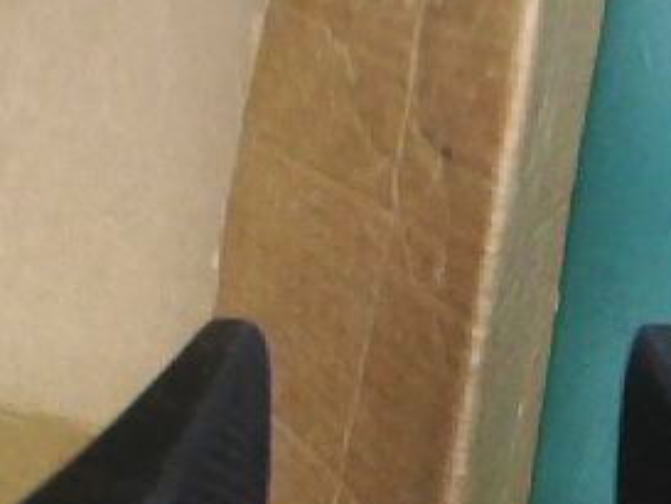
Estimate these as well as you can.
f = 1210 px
(1) What's the z-distance of point (47, 298) from the camera? I need it in millimetres. Don't use digits.
Solution: Three hundred seventeen millimetres.
(2) How far away does point (70, 362) sit from the point where this was shot? I need it in millimetres. Don't use digits.
Solution: Three hundred seventeen millimetres.
(3) Based on this photo, what's the distance between point (185, 473) and point (67, 259)? I need it in millimetres. Don't use digits.
Solution: Two hundred twenty-eight millimetres.
(4) Camera-to-point (185, 473) range? I need it in millimetres. Don't use digits.
Solution: Ninety-three millimetres.
(5) How far is point (74, 220) from where the picture was taken? I need it in millimetres. Don't use digits.
Solution: Three hundred twelve millimetres.
(6) Point (67, 259): more than 700 millimetres from the lens or not? (yes/no)
Solution: No.
(7) What distance is point (185, 40) from the camera at? I need it in millimetres. Don't use digits.
Solution: Two hundred ninety-six millimetres.
